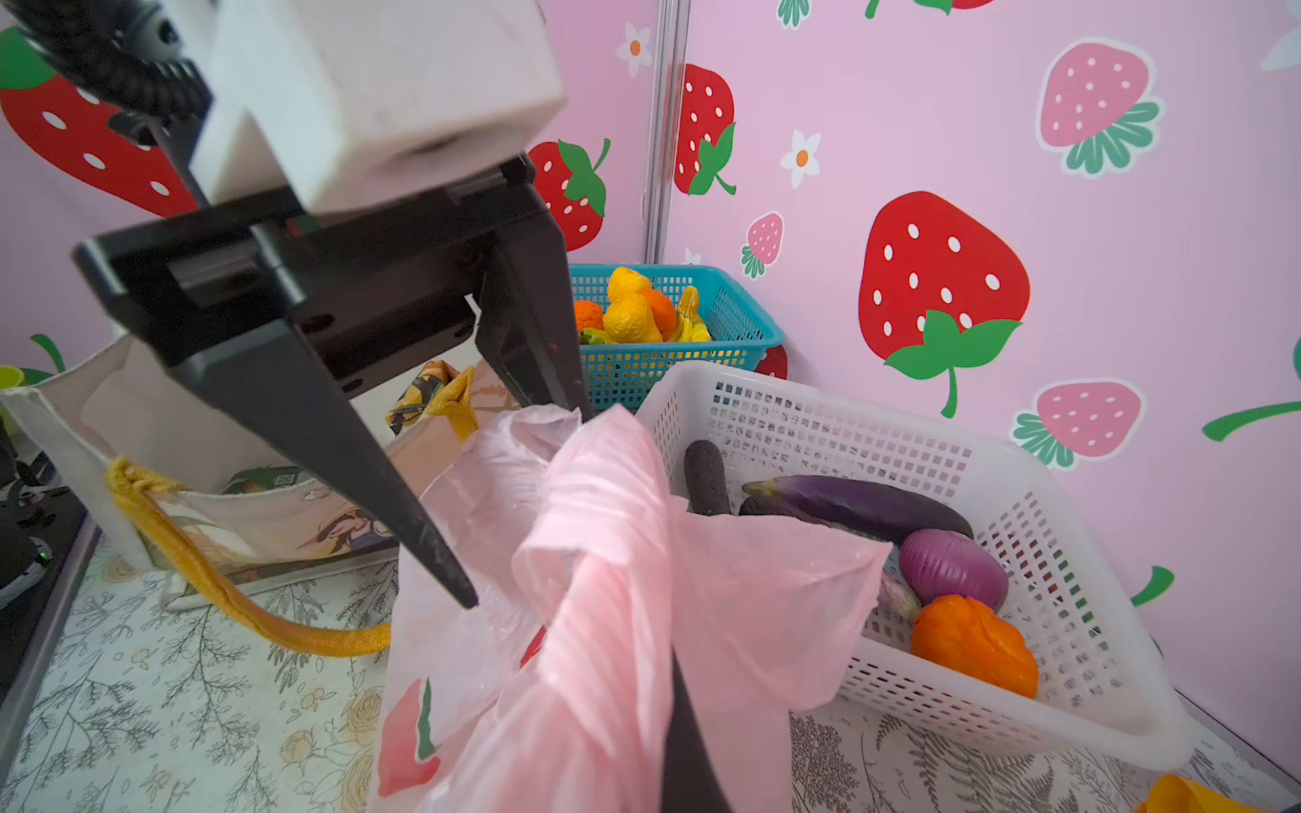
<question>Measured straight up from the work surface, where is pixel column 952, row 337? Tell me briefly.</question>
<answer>Its height is 6.0 in.</answer>
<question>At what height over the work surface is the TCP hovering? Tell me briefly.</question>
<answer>I'd estimate 9.9 in.</answer>
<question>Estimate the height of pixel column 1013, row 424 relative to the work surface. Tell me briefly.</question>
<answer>Its height is 4.2 in.</answer>
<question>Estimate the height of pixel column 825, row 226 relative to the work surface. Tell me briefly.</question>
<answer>Its height is 8.3 in.</answer>
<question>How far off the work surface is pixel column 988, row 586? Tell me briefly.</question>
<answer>It's 2.5 in up.</answer>
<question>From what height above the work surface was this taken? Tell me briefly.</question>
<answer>The camera is at 13.6 in.</answer>
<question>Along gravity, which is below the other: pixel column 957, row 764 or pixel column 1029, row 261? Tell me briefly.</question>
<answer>It's pixel column 957, row 764.</answer>
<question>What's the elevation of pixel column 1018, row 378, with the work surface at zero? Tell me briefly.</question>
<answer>Its height is 5.8 in.</answer>
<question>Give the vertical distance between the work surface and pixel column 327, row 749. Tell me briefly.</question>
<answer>Its height is 0.0 in.</answer>
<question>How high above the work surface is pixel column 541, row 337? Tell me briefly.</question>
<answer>Its height is 11.1 in.</answer>
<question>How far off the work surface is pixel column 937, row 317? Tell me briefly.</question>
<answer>It's 6.5 in up.</answer>
